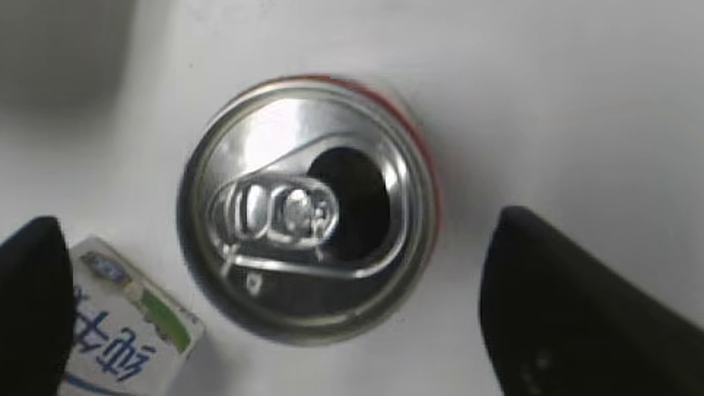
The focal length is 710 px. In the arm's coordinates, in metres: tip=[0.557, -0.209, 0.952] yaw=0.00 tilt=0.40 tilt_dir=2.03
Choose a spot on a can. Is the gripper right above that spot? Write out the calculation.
Can: pixel (307, 206)
Spot straight below the gripper: (297, 243)
Offset right in the image ~ 0.002 m
Offset up in the image ~ 0.007 m
Image right, in the arm's axes = (cos(yaw), sin(yaw)) = (cos(0.00), sin(0.00)) = (1.000, 0.000)
Image up, in the arm's axes = (-sin(yaw), cos(yaw)) = (0.000, 1.000)
Move = offset right * image right + offset up * image up = 0.002 * (1.000, 0.000) + 0.007 * (0.000, 1.000) = (0.002, 0.007) m
Goal = tip + move = (0.557, -0.209) + (0.002, 0.007) = (0.559, -0.202) m
Distance to move = sqrt(0.002**2 + 0.007**2) = 0.007 m
Lined up (within 0.02 m)? 0.007 < 0.02, so yes
